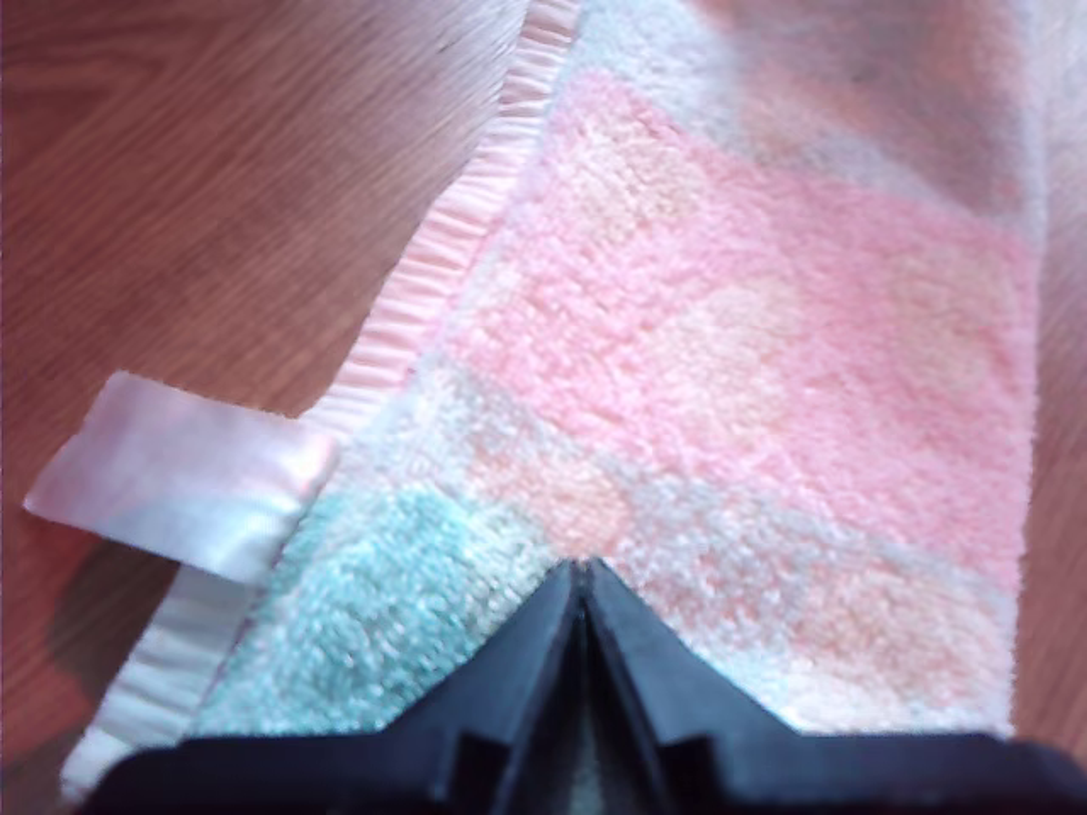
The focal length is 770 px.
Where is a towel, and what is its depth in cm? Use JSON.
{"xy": [700, 338], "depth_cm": 15.3}
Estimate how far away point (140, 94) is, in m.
0.184
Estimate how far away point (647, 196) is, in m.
0.167
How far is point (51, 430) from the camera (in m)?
0.144
